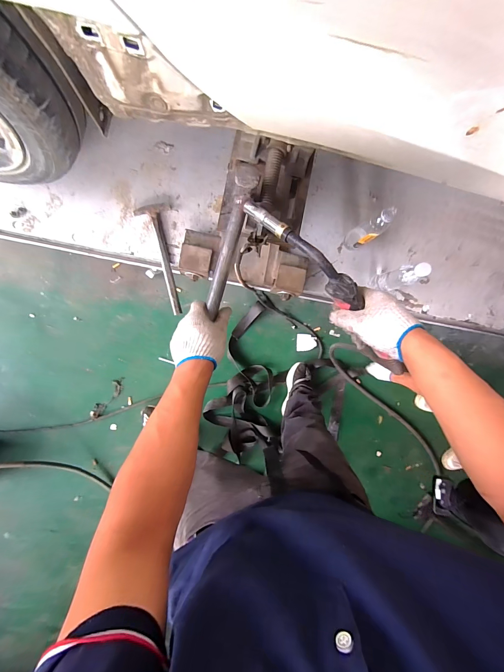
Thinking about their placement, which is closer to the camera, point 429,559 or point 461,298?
point 429,559

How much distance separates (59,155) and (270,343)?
3.344 ft

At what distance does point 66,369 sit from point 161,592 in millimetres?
1205

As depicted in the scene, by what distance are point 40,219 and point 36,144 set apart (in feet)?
1.11

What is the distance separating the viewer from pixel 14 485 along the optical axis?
116.6 cm

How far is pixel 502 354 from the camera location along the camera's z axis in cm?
148.5

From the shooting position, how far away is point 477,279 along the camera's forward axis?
91.5 centimetres

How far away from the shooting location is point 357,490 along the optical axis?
63.8cm

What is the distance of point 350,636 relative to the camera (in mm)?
191

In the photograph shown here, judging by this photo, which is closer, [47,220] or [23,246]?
[47,220]

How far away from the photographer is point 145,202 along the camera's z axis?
804 mm

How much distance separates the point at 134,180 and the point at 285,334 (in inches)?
33.78

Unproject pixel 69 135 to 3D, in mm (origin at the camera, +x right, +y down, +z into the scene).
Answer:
(-316, -348, 511)

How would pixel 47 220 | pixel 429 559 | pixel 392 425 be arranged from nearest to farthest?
1. pixel 429 559
2. pixel 47 220
3. pixel 392 425

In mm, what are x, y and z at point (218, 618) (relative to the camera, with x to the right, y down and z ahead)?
(-26, 215, 224)

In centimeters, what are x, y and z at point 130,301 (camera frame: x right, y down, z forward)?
(-53.2, -15.3, 128.9)

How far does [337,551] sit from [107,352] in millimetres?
1260

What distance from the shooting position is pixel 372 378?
138.2cm

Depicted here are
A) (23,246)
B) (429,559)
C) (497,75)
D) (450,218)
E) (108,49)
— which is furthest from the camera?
(23,246)

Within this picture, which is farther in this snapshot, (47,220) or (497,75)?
(47,220)

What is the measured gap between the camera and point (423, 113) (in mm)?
327

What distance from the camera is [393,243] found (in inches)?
34.37

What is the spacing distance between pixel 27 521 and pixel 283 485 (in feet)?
4.33
